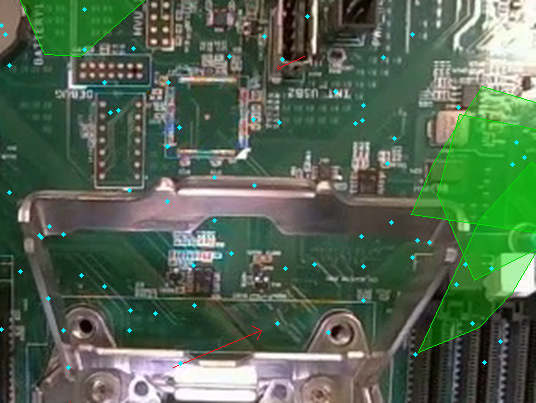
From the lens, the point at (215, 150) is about 6.2 inches away.
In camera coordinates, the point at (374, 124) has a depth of 6.4 inches.
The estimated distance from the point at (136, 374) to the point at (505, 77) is 3.9 inches.
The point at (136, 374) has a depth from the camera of 5.8 inches.
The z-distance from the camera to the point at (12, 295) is 5.9 inches.
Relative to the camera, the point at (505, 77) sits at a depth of 6.6 inches.
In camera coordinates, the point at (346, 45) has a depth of 6.4 inches.
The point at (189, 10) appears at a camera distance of 6.2 inches.
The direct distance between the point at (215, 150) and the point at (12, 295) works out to 2.1 inches.
